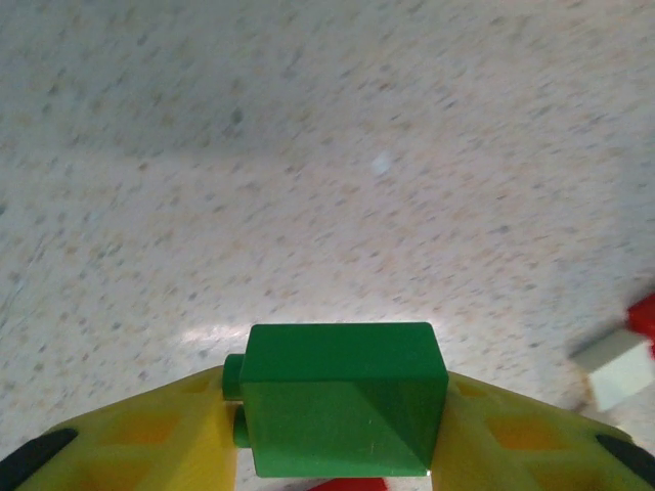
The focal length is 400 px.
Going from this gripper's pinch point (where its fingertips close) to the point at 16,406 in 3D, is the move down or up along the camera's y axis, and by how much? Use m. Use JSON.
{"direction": "down", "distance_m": 0.035}

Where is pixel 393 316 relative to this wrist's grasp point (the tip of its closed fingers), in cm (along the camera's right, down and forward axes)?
(3.1, 0.1, 10.4)

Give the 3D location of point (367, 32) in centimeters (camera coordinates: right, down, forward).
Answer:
(1.6, -8.5, 15.8)

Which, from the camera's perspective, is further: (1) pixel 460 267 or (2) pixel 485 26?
(1) pixel 460 267

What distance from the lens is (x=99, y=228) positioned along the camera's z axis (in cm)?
15.7

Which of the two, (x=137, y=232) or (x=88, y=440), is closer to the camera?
(x=88, y=440)

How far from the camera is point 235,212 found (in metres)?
0.17

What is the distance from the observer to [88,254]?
0.521 feet

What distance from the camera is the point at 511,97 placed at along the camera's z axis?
0.586ft

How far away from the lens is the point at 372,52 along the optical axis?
16.1 cm

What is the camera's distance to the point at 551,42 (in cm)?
17.5

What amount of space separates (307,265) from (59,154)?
106mm

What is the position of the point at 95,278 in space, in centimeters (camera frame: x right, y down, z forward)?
(-9.5, 1.4, 16.2)

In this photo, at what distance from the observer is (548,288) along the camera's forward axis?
0.21 metres

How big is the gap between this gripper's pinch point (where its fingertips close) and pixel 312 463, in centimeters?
1.6

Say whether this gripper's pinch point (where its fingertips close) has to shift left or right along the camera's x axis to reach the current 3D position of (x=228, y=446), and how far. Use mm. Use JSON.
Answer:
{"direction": "left", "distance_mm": 21}

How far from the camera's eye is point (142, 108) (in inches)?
5.87

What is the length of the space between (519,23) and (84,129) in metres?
0.18

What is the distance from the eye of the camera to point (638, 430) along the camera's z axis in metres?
0.26

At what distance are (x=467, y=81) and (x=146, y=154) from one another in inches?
5.40

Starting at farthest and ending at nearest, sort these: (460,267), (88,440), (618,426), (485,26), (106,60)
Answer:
1. (618,426)
2. (460,267)
3. (485,26)
4. (106,60)
5. (88,440)

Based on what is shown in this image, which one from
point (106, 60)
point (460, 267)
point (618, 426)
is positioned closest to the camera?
point (106, 60)

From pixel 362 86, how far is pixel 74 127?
4.40 inches

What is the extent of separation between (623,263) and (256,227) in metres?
0.20

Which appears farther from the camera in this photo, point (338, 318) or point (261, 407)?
point (338, 318)

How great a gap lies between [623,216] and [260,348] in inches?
8.60

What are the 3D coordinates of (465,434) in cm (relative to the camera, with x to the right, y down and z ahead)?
(2.2, 3.0, 6.3)
